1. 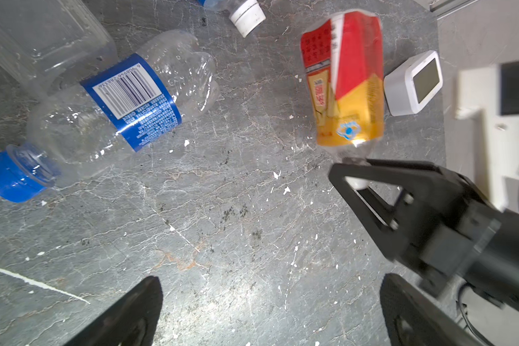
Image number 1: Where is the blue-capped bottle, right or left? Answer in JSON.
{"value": "left"}
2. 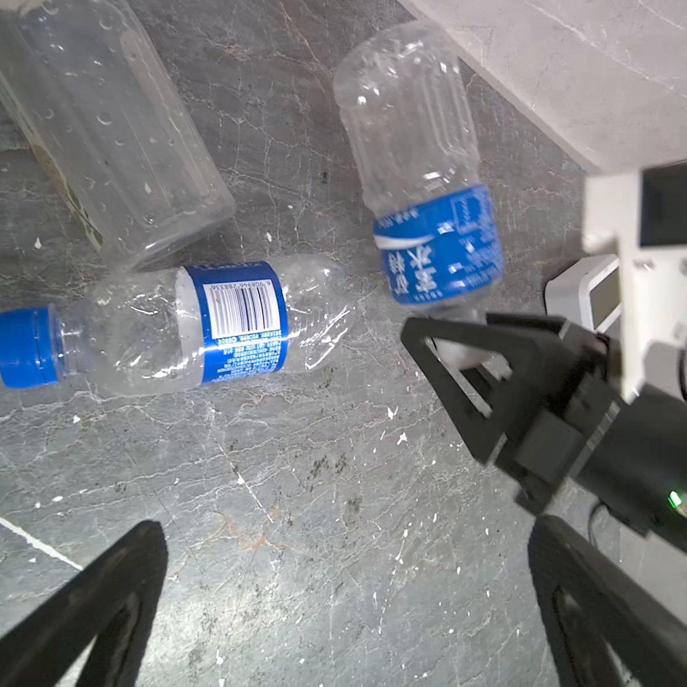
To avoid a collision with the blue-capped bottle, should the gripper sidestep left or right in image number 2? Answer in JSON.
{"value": "right"}
